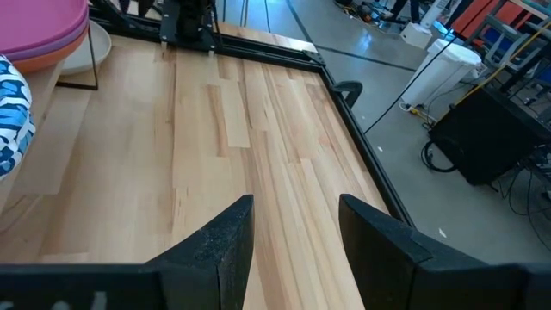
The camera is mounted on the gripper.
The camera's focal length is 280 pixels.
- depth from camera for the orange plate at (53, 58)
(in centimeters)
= 27.3
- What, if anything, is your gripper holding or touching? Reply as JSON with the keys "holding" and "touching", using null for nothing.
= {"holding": null, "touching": null}
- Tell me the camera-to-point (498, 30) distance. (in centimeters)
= 363.2
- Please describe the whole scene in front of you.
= I'm looking over a light wooden tabletop with a black frame along its edges, and my two dark gripper fingers are at the bottom of the view. At the left there is a stack of colourful round dishes, something white behind it, and a blue and white patterned item. Beyond the table is a grey floor with cables, a black box-like object, a white container and other clutter.
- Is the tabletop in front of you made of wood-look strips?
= Yes, light wood strips.
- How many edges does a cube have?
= 12 edges
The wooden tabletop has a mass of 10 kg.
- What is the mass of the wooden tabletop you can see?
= 10 kg
